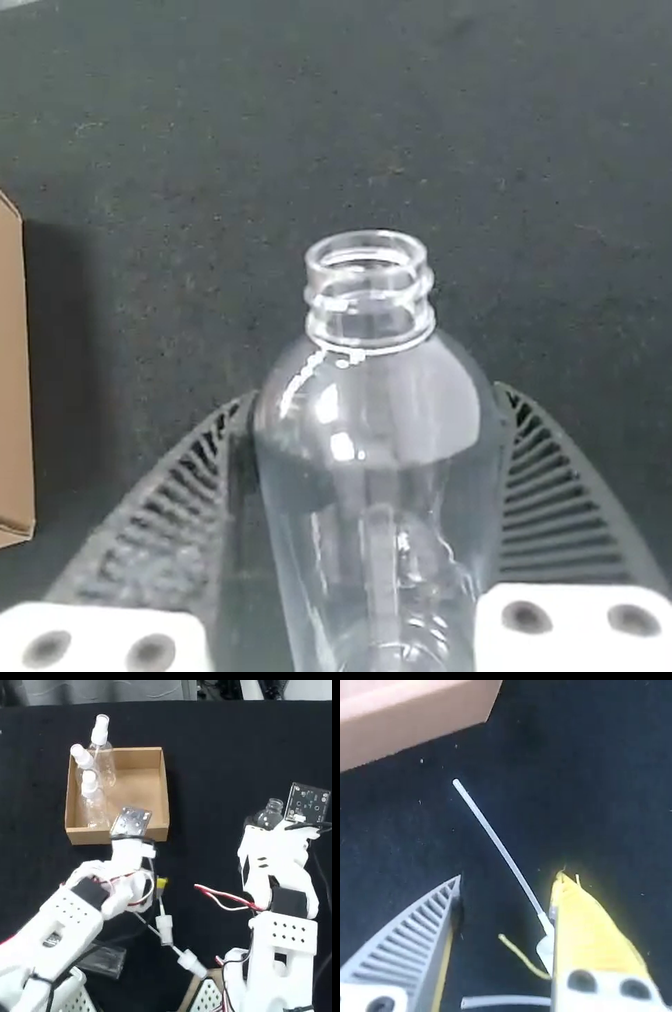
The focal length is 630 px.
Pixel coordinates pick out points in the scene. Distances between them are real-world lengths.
The distance separating the point at (572, 246) and the point at (263, 79) is roughly 18.1 centimetres.
From the lens, the point at (263, 79) is about 33.1 centimetres away.
The point at (320, 228) lies at roughly 28.2 centimetres from the camera.
When the point at (572, 246) and the point at (114, 551) are compared by distance to the camera, the closer is the point at (114, 551).
From the viewpoint of this photo, the point at (408, 50) is 32.4 centimetres away.
